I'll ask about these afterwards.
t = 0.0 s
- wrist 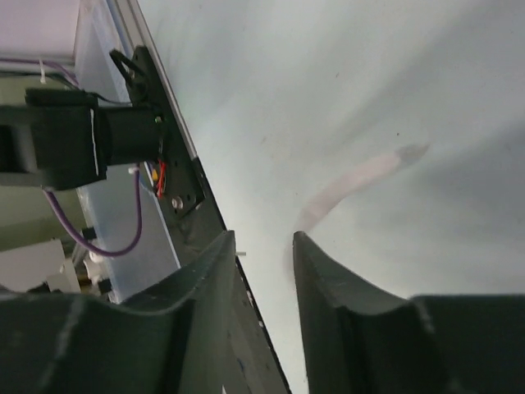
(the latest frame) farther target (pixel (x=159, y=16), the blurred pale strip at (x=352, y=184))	Pixel (x=159, y=16)
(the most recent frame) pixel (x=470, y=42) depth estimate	5.4 inches
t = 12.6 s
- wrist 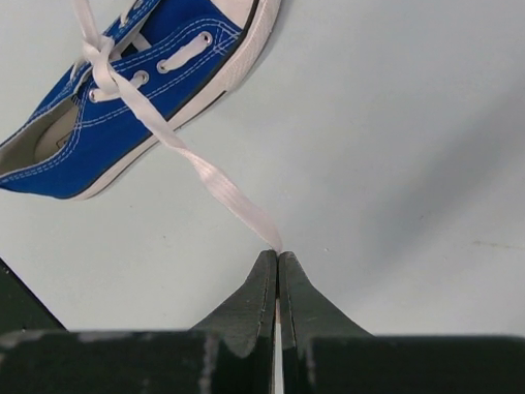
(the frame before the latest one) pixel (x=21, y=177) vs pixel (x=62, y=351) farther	Pixel (x=21, y=177)
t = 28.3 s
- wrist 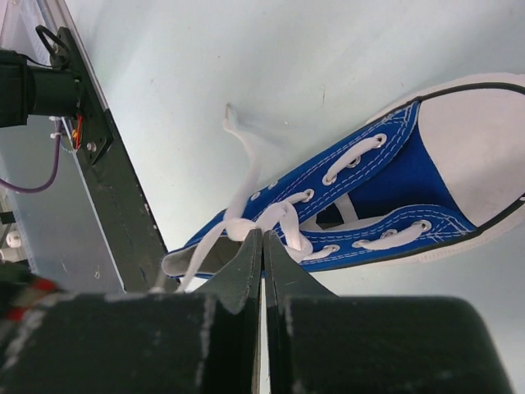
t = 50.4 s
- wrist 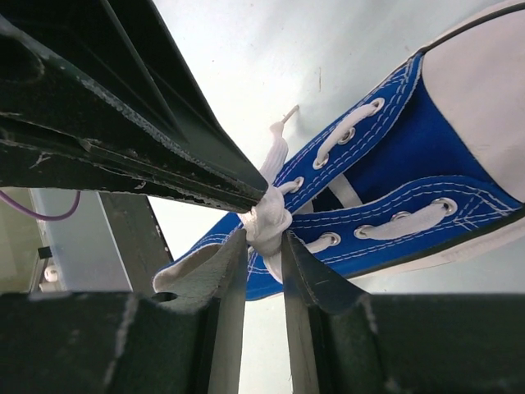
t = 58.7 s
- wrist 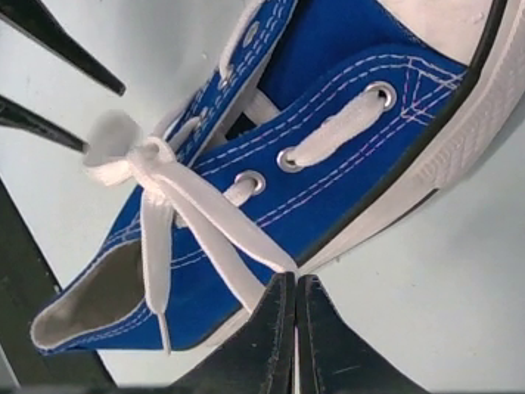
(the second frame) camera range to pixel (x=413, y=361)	1.3 inches
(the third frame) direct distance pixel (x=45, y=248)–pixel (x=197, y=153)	19.8 inches
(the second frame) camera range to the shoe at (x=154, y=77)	10.7 inches
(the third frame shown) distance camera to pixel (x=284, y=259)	4.1 inches
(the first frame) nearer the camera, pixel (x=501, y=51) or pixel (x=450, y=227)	Pixel (x=501, y=51)
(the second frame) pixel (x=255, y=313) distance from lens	3.5 inches
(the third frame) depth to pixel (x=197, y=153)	12.9 inches
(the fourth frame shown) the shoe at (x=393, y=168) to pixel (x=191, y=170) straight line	3.4 inches
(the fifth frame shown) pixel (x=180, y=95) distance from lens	11.6 inches
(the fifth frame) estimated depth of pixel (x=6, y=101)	9.1 inches
